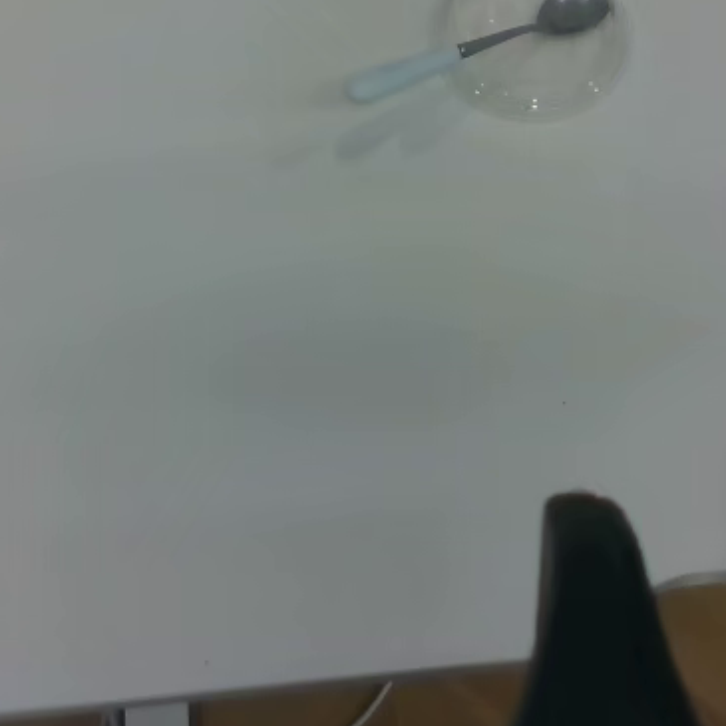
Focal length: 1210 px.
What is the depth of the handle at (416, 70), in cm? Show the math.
Real size ≈ 5.5 cm
Endpoints: (349, 93), (460, 56)
Size in pixels = √((460 − 349)² + (93 − 56)²) = 117 px
Depth = focal length × real size ÷ size in pixels = 1210 × 5.5 ÷ 117 = 56.9 cm
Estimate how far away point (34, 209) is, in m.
0.53
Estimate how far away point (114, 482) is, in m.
0.48
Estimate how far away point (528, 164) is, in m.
0.54
